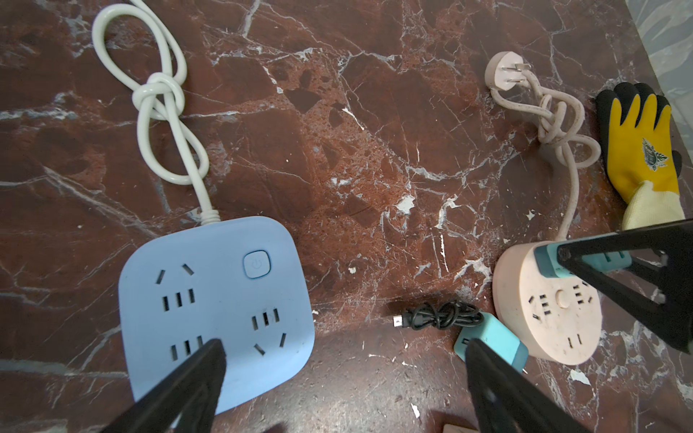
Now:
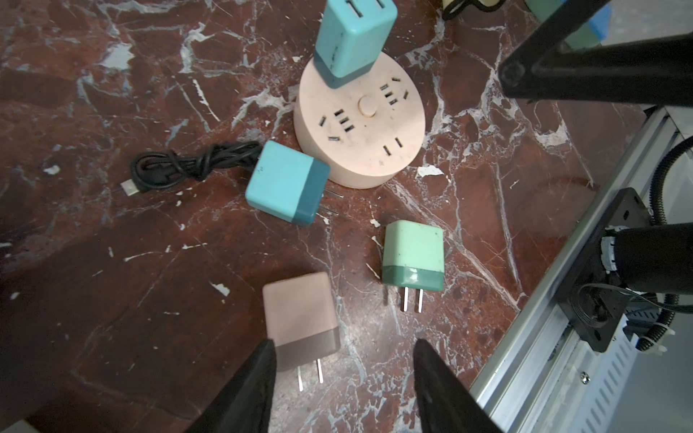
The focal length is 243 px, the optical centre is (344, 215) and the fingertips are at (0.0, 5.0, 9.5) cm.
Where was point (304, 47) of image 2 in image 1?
[512, 233]
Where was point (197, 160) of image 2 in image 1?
[448, 315]
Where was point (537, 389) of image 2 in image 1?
out of view
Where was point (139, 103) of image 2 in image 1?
[408, 240]
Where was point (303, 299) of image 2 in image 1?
out of view
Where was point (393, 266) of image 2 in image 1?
out of view
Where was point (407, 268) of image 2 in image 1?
out of view
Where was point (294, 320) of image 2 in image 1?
out of view
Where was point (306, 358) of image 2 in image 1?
out of view
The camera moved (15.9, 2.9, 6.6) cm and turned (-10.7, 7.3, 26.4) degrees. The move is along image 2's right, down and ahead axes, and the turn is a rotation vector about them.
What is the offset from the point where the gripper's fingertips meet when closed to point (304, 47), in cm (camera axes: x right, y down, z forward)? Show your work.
Match in image 1: (512, 233)
Lens distortion: small
Corrected for the turn = (512, 233) rotated by (10.7, -7.3, -26.4) degrees = (456, 123)
Disparity in x = 456 - 304 = 152 px
Pixels from centre = 456 - 344 = 112 px
Depth = (focal length × move right - pixels from centre × move ahead) / disparity = (243 × 15.9 - 112 × 6.6) / 152 = (3863.7 - 739.2) / 152 = 3124.5 / 152 = 20.6 cm
Right of the camera ≈ -3.4 cm
Down from the camera ≈ -13.4 cm
Offset = (right, down, depth) - fingertips = (-3.4, -13.4, 20.6) - (0.0, 5.0, 9.5) = (-3.4, -18.4, 11.1) cm
Between the fingers? no
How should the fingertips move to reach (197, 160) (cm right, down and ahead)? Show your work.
Match in image 1: (448, 315)
Lens distortion: small
Corrected for the turn = (448, 315) rotated by (10.7, -7.3, -26.4) degrees = (431, 219)
Disparity in x = 431 - 197 = 234 px
Pixels from centre = 431 - 344 = 87 px
Depth = (focal length × move right - pixels from centre × move ahead) / disparity = (243 × 15.9 - 87 × 6.6) / 234 = (3863.7 - 574.2) / 234 = 3289.5 / 234 = 14.1 cm
Right of the camera ≈ -8.5 cm
Down from the camera ≈ -3.0 cm
Offset = (right, down, depth) - fingertips = (-8.5, -3.0, 14.1) - (0.0, 5.0, 9.5) = (-8.5, -8.0, 4.6) cm
Between the fingers? no
